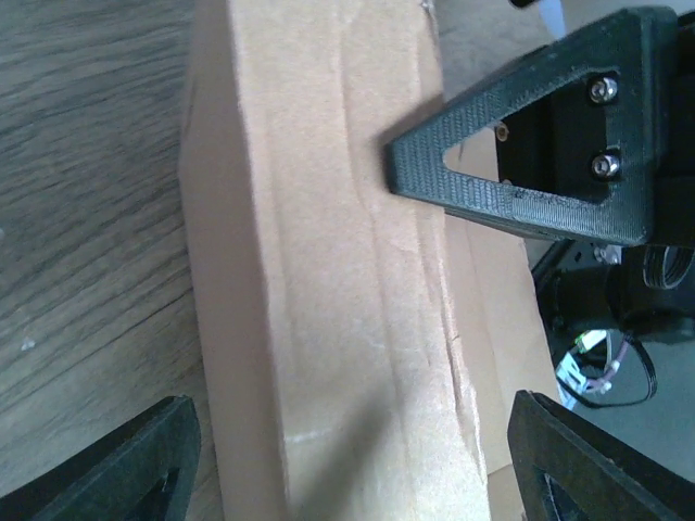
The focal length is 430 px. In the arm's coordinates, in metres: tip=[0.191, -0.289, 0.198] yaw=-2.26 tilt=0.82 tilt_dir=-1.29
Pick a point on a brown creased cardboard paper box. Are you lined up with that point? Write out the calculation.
Brown creased cardboard paper box: pixel (345, 366)
Where the gripper would land if it went straight down: (335, 414)
Offset right in the image ~ 0.002 m
Offset up in the image ~ 0.012 m
Image right, in the arm's axes = (cos(yaw), sin(yaw)) = (cos(-2.26), sin(-2.26)) = (-0.636, -0.772)
Image up, in the arm's axes = (-sin(yaw), cos(yaw)) = (0.772, -0.636)
Move = offset right * image right + offset up * image up = 0.002 * (-0.636, -0.772) + 0.012 * (0.772, -0.636) = (0.008, -0.009) m
Goal = tip + move = (0.191, -0.289) + (0.008, -0.009) = (0.199, -0.298) m
Length of the move = sqrt(0.008**2 + (-0.009)**2) = 0.012 m
Lined up (within 0.02 m)? 0.012 < 0.02, so yes
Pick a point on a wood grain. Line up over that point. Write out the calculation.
Wood grain: pixel (100, 331)
Where the gripper would land if it went straight down: (335, 414)
Offset right in the image ~ -0.051 m
Offset up in the image ~ 0.029 m
Image right, in the arm's axes = (cos(yaw), sin(yaw)) = (cos(-2.26), sin(-2.26)) = (-0.636, -0.772)
Image up, in the arm's axes = (-sin(yaw), cos(yaw)) = (0.772, -0.636)
Move = offset right * image right + offset up * image up = -0.051 * (-0.636, -0.772) + 0.029 * (0.772, -0.636) = (0.055, 0.021) m
Goal = tip + move = (0.191, -0.289) + (0.055, 0.021) = (0.246, -0.268) m
Length of the move = sqrt(0.055**2 + 0.021**2) = 0.059 m
Already lined up (within 0.02 m)? 0.059 >= 0.02, so no
